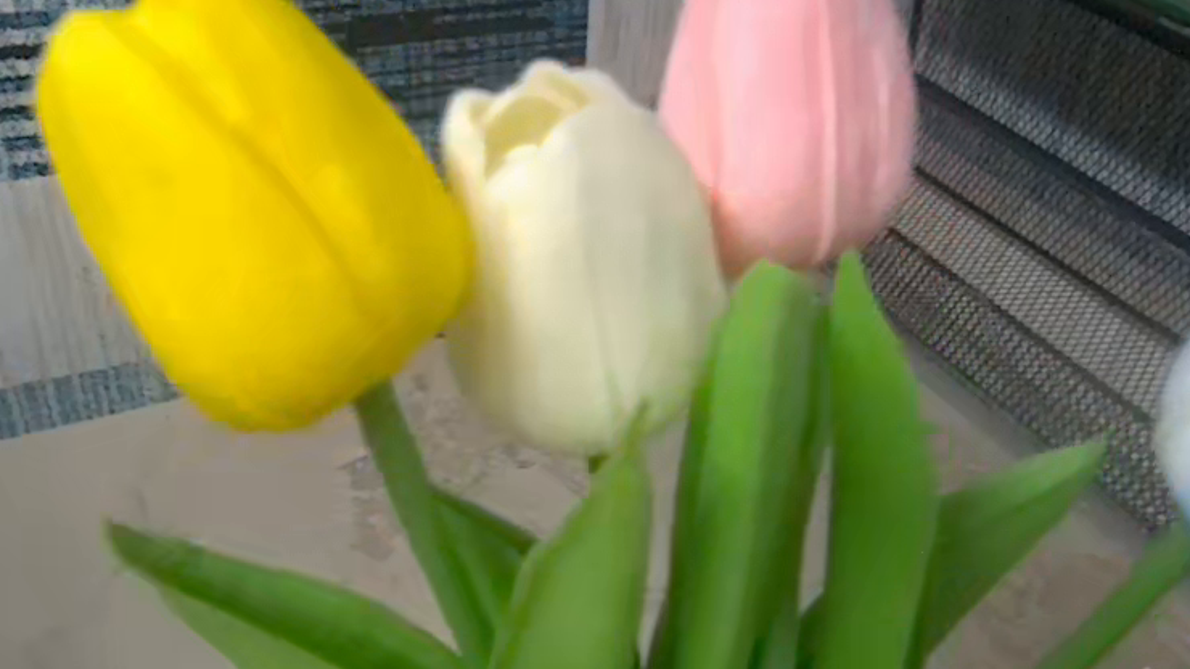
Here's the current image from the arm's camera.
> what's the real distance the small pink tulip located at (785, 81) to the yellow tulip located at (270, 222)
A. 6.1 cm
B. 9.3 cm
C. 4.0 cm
A
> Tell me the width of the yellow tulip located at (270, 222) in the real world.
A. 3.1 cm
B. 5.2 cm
A
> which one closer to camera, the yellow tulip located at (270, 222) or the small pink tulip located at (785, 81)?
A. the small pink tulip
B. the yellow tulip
B
